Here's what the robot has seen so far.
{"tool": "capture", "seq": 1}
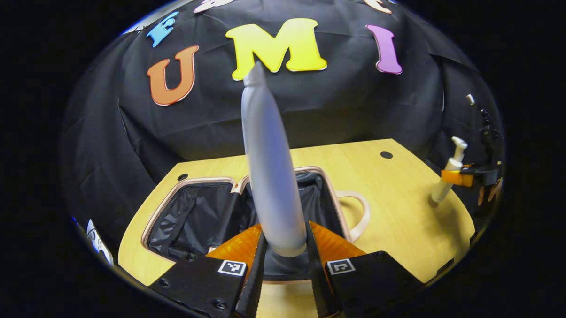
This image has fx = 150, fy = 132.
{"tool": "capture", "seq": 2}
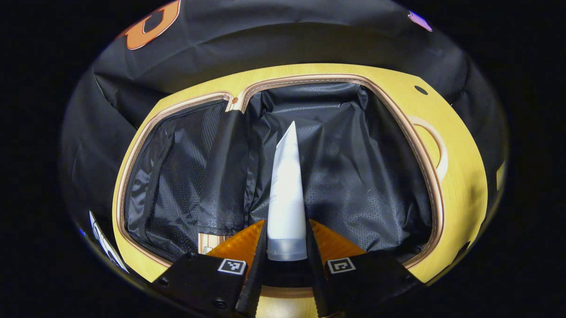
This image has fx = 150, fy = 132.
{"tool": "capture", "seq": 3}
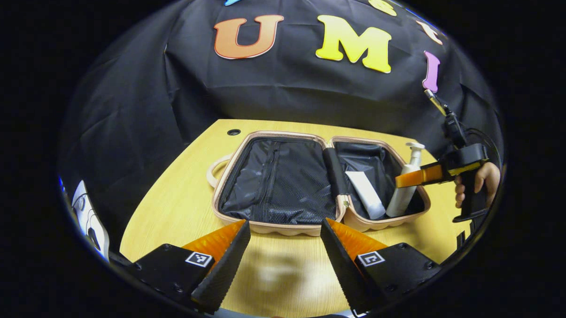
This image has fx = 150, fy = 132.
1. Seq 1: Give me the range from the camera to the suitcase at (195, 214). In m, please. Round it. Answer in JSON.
{"result_m": 0.29}
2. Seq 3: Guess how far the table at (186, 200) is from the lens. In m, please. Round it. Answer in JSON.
{"result_m": 0.25}
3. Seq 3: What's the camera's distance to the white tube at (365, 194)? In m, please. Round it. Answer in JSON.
{"result_m": 0.28}
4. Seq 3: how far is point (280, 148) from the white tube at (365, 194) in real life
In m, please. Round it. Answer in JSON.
{"result_m": 0.24}
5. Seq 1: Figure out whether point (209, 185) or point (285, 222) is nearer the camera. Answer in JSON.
{"result": "point (285, 222)"}
